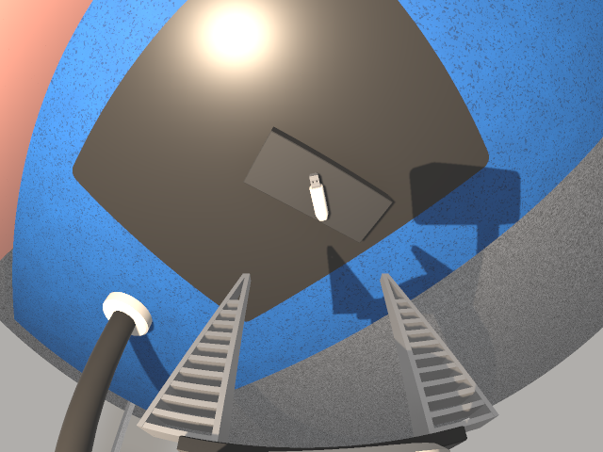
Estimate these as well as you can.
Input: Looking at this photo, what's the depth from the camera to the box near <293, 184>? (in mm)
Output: ~262 mm
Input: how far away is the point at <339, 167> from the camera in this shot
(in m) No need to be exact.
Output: ~0.26 m
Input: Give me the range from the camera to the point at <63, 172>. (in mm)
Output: ~272 mm
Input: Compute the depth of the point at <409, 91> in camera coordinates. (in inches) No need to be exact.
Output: ~9 in
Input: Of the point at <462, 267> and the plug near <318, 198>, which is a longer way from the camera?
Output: the point at <462, 267>
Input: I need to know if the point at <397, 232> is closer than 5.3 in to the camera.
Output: no
